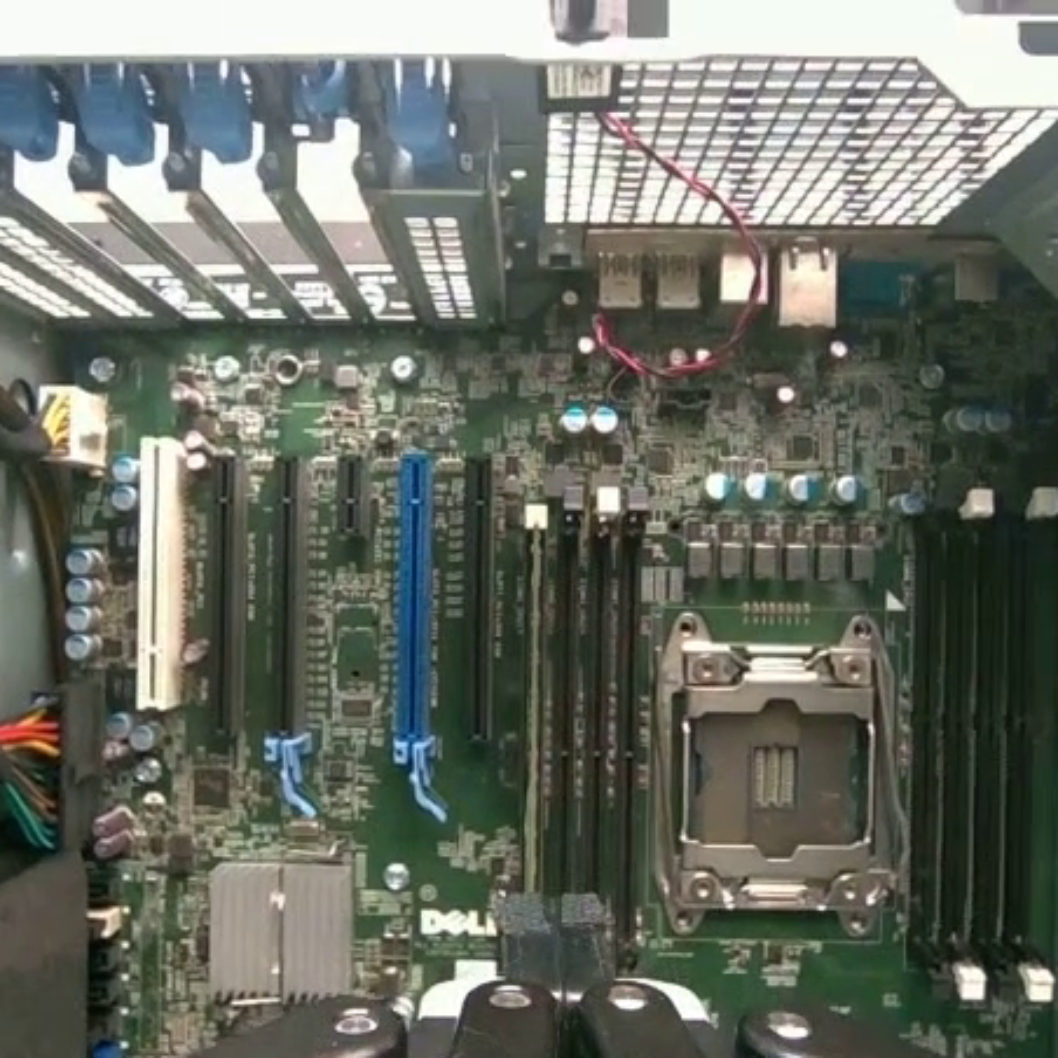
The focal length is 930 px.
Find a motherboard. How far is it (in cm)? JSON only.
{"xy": [483, 630], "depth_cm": 29.4}
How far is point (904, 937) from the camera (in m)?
0.30
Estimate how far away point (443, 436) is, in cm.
30.1
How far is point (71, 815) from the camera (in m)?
0.28
